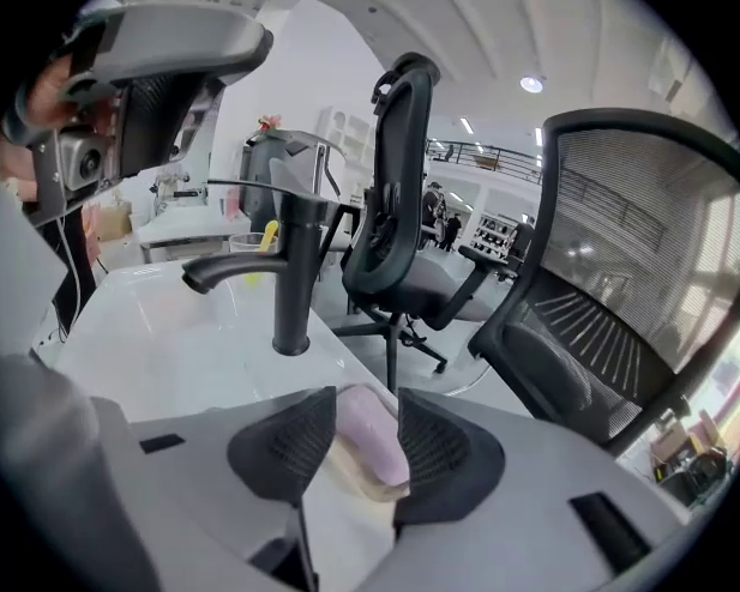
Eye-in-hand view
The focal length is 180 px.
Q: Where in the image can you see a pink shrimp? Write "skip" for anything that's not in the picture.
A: skip
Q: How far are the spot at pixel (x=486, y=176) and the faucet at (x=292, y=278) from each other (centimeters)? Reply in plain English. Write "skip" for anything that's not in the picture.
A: Close to 568.1 cm.
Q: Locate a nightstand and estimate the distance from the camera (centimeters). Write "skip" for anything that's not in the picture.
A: skip
